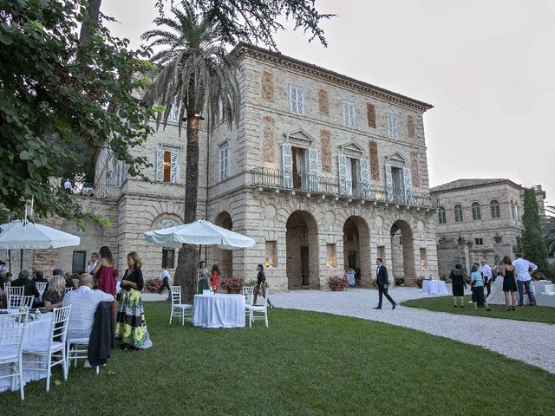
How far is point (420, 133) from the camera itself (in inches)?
1139

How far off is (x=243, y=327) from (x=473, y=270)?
26.5ft

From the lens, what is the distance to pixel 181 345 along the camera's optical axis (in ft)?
22.9

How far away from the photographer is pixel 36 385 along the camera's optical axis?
15.4 ft

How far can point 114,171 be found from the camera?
1001 inches

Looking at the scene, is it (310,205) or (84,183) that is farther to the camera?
(84,183)

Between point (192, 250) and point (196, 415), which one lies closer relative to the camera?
point (196, 415)

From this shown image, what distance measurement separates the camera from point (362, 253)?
24641 millimetres

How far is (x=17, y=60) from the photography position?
323 centimetres

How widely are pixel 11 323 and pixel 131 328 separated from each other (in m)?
2.32

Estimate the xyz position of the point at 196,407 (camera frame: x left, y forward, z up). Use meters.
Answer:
(0.82, 3.99, -2.03)

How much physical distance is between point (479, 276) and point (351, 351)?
8.04 meters

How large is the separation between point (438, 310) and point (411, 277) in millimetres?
14012

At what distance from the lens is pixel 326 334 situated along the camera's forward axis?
8148 millimetres

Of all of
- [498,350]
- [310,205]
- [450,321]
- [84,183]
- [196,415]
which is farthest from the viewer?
[84,183]

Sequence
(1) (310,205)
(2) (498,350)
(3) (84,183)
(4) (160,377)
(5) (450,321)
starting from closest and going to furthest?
(4) (160,377) < (2) (498,350) < (5) (450,321) < (1) (310,205) < (3) (84,183)

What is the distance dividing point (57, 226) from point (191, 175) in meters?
11.9

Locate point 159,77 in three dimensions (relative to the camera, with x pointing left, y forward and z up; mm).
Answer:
(4231, 14188, 4700)

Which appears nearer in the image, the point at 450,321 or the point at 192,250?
the point at 450,321

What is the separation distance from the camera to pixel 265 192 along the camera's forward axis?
20.6 meters

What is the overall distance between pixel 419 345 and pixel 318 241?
14900mm

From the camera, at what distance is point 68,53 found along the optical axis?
3.66 m

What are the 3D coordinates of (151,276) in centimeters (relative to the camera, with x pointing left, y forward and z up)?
(668, 2086, -365)
